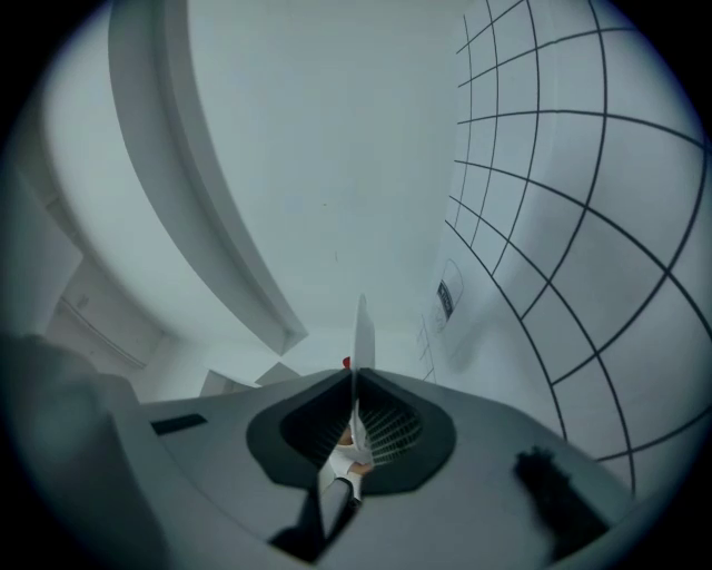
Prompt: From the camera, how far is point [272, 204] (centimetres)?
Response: 38.6

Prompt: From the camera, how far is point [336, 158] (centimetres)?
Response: 30.5

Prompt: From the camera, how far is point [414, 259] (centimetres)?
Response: 48.5

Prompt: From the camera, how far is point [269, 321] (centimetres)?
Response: 76.4

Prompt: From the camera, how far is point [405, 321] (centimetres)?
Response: 73.5

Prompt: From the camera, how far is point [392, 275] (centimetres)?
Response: 53.9

